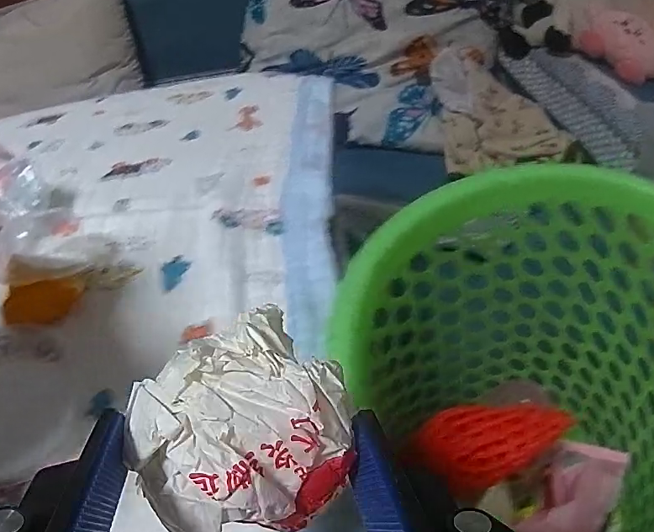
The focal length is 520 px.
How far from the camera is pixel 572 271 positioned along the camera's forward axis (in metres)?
0.33

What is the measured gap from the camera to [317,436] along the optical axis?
10.4 centimetres

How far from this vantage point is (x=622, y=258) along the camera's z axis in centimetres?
30.6

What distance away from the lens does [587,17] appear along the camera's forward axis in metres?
0.94

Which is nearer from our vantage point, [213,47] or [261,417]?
[261,417]

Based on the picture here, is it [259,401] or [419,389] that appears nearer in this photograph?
[259,401]

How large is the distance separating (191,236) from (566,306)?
0.27 metres

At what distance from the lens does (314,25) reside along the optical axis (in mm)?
1058

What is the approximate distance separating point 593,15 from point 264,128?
0.91 meters

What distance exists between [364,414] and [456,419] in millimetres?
187

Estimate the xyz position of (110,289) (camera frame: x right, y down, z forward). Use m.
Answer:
(-0.127, 0.013, 0.288)

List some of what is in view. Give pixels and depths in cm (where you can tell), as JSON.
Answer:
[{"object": "clear round lid", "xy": [16, 410]}, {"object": "green mesh basket", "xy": [567, 185]}, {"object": "orange peel", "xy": [41, 300], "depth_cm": 25.2}, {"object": "red foam net", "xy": [478, 435]}, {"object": "crumpled white paper wrapper", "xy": [241, 418], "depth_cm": 10.5}]

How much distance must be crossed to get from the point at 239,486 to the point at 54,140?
1.567 feet

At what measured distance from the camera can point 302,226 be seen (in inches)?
12.98

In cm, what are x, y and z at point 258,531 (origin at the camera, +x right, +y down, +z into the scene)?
(-2.3, 10.2, 17.9)

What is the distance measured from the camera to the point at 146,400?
0.363ft

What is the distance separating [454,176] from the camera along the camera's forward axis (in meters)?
0.94

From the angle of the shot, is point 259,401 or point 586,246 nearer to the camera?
point 259,401
